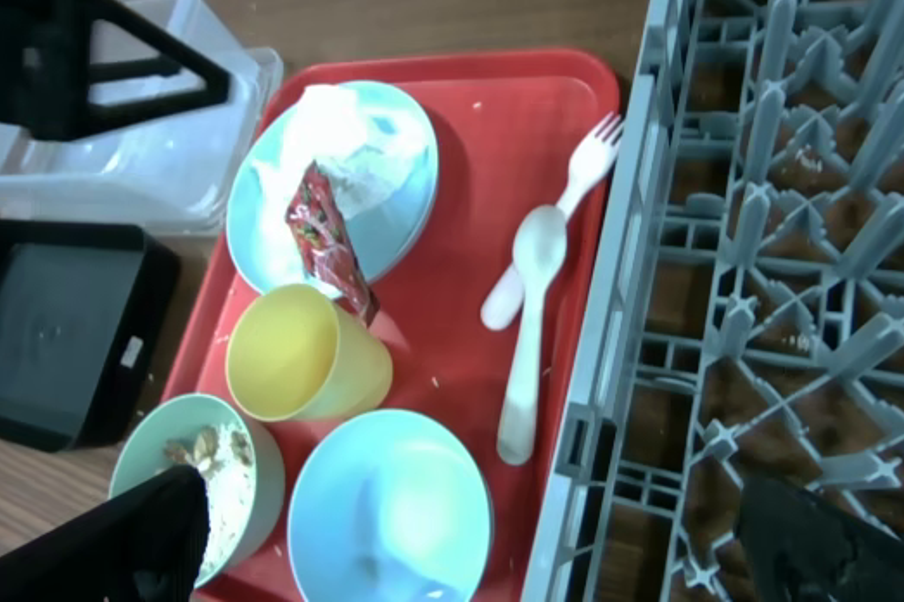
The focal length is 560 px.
Moving forward 43 cm along where it's aimed, does the hand stay short of the bowl at [190, 412]? Reply YES or NO.

NO.

Next target the white fork: what gripper-frame move gets the fingertips there? Roughly is fine.

Right: 8 cm, up: 1 cm and forward: 28 cm.

Left or right of the claw is the yellow cup?

Left.

Hey, is the hand aimed at the white spoon at [540, 244] to within about 3 cm? Reply YES or NO.

NO.

What's the left-right separation from the fingertips to the bowl at [190, 412]? Roughly is fine.

Left: 20 cm.

What's the forward offset of the white spoon at [540, 244] from the fingertips along the tool axis? Roughly is fine.

25 cm.

